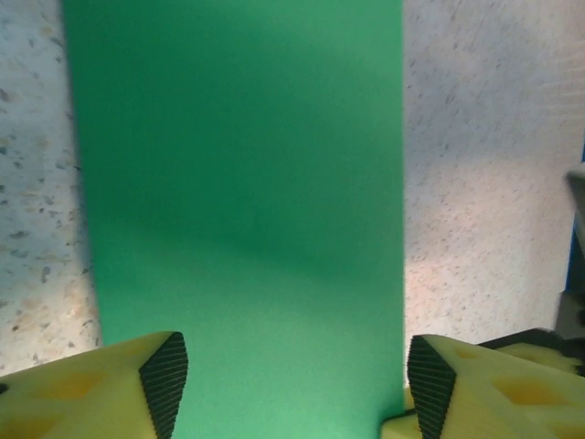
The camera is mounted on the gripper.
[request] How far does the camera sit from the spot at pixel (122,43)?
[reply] 11.1 centimeters
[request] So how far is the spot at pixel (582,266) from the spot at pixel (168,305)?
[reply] 64.1 centimeters
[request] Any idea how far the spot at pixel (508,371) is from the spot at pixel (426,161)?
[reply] 18.8 centimeters
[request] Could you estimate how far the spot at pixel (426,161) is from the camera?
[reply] 23.8 centimeters
